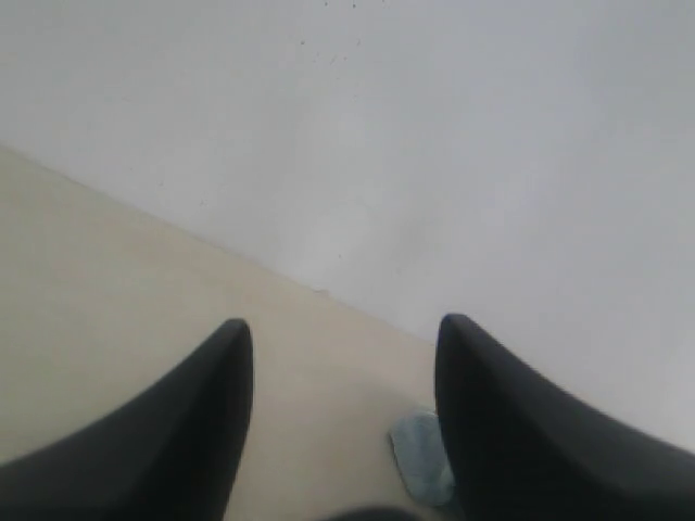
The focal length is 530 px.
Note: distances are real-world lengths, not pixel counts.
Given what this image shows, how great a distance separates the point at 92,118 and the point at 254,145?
183mm

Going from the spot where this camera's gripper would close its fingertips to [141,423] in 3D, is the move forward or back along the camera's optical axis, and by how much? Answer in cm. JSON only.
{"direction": "back", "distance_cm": 4.7}

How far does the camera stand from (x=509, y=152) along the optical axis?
747 mm

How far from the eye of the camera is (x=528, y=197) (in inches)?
31.02

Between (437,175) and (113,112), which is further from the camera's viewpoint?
(437,175)

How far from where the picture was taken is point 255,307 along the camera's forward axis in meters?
0.645

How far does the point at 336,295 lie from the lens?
807 mm

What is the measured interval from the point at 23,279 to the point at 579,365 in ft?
2.953

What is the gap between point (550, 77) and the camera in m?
0.705

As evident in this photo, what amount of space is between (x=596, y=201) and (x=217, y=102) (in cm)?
57.1

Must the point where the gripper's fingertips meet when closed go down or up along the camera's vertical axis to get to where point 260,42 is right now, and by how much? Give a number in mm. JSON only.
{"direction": "up", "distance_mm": 253}

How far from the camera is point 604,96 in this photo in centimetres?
73.4

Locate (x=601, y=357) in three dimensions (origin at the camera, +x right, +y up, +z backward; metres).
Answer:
(0.466, -0.221, -0.983)

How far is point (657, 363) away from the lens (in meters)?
1.021

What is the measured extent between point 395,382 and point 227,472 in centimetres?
62.6

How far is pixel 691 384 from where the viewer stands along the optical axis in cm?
107.9

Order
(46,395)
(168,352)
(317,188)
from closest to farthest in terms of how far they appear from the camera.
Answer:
(46,395)
(168,352)
(317,188)

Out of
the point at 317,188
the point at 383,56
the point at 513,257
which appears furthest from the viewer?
the point at 513,257

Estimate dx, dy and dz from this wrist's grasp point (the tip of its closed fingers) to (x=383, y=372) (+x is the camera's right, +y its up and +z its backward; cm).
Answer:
(4.9, -14.8, -58.6)

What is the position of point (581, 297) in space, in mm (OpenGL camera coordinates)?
(397, -103, -904)

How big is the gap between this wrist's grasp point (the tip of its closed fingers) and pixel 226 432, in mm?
33

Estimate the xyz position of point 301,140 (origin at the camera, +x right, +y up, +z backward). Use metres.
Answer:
(-0.056, 0.122, -0.679)

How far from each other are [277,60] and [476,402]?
1.933 feet

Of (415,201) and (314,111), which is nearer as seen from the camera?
(314,111)

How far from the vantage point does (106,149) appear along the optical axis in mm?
632

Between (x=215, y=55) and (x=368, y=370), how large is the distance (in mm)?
422
